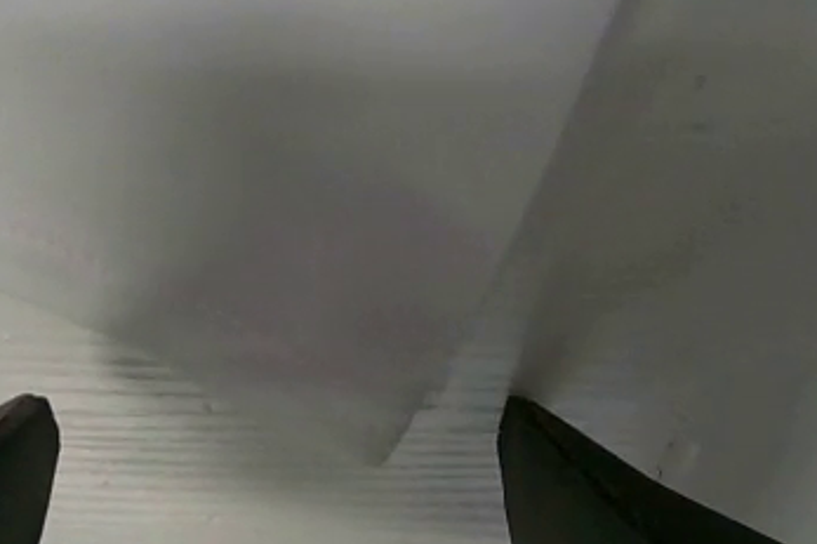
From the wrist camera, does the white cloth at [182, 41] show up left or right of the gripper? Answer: Left.
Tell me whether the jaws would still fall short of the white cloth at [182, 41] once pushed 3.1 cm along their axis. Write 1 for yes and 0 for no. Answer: 0
